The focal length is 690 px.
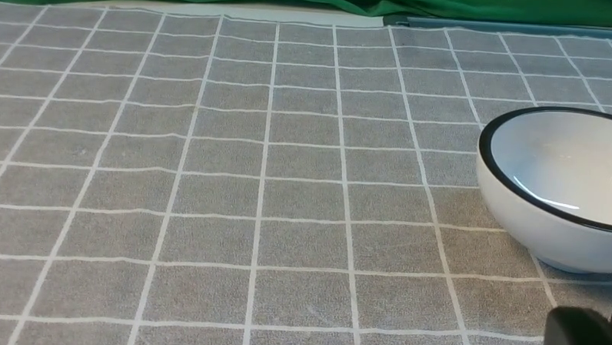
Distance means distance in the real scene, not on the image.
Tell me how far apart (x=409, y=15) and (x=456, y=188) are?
258mm

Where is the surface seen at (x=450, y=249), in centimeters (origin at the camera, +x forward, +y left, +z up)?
(35.8, -7.5, -4.0)

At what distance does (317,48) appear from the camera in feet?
1.82

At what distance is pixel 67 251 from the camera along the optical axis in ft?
1.11

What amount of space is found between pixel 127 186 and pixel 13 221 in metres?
0.06

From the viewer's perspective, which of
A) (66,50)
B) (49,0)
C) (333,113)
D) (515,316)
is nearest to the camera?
(515,316)

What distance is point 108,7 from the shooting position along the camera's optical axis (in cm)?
58.8

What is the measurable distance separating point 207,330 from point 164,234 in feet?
0.23

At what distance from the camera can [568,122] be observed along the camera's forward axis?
379mm

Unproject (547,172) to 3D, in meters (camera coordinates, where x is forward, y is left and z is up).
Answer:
(0.373, -0.131, 0.000)

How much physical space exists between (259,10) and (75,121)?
0.745 feet

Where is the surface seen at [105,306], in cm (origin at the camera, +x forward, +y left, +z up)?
(31.1, 8.8, -5.9)

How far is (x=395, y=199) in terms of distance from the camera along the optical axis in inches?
15.45

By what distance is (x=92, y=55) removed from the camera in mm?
514

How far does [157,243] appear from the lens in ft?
1.14

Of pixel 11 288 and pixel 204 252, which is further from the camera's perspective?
pixel 204 252

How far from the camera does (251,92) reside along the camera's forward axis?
0.48 meters

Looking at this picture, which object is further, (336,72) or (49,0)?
(49,0)

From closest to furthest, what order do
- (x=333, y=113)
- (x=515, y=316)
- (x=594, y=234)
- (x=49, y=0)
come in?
1. (x=594, y=234)
2. (x=515, y=316)
3. (x=333, y=113)
4. (x=49, y=0)

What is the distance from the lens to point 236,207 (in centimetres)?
37.6

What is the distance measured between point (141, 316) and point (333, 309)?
0.09m

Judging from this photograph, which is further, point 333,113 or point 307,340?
point 333,113

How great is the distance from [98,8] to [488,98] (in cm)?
32.5
